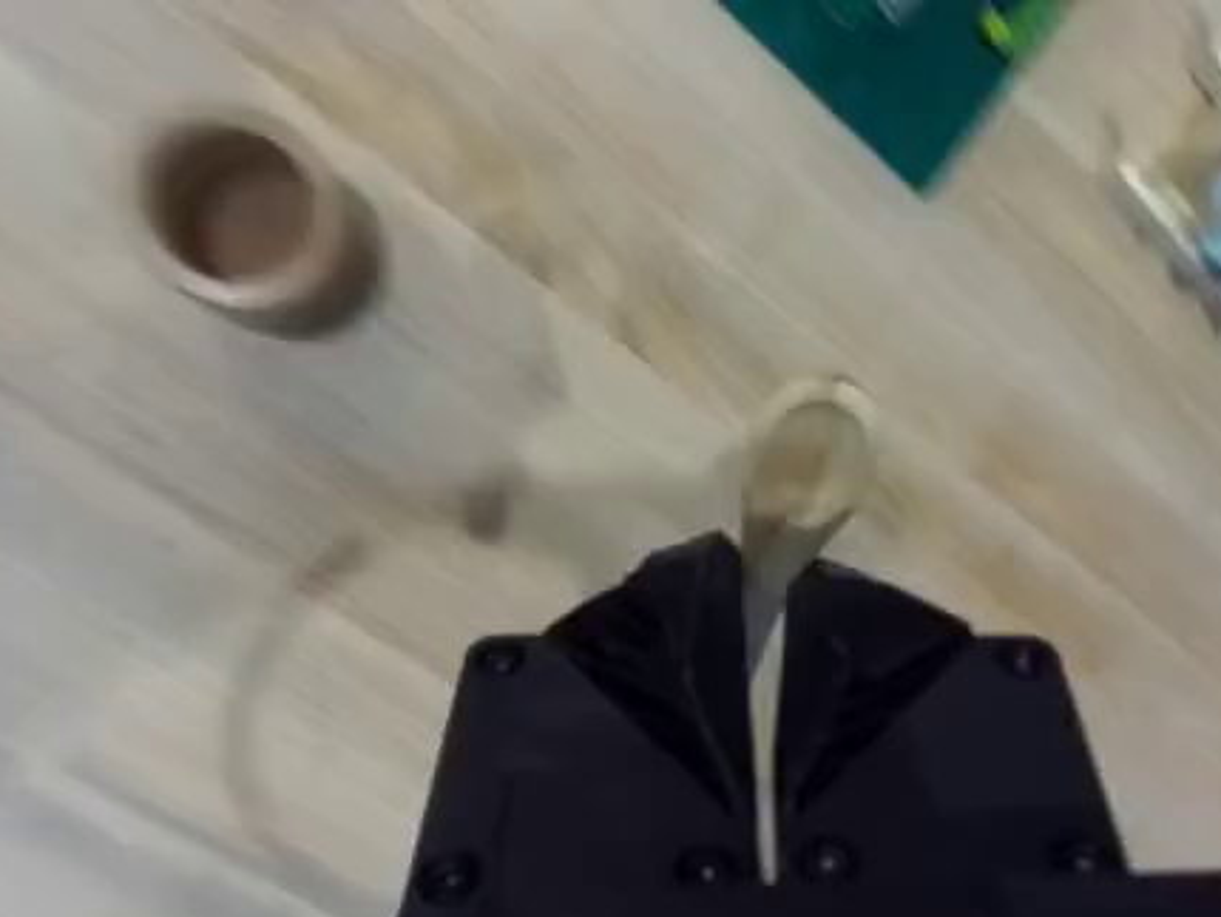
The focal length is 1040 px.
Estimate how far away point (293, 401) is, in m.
0.356
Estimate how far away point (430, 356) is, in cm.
36.8
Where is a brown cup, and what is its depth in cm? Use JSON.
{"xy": [259, 228], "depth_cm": 34.1}
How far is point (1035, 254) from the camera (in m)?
0.439
